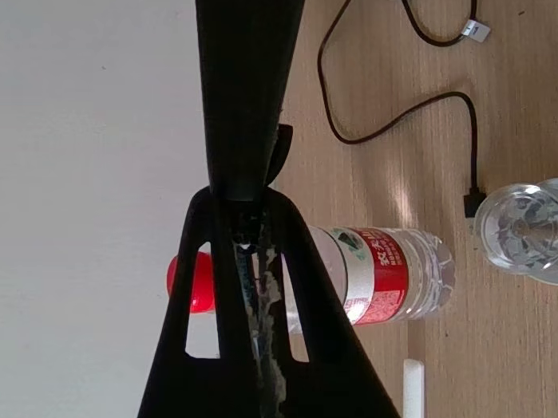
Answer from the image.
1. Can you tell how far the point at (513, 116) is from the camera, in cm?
36.4
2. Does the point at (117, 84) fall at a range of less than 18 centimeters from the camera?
No
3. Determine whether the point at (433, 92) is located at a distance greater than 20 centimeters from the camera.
Yes
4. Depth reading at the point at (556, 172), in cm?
34.3
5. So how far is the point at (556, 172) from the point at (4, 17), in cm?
41.4
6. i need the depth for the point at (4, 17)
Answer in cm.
39.6
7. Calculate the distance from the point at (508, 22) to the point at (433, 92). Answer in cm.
6.4
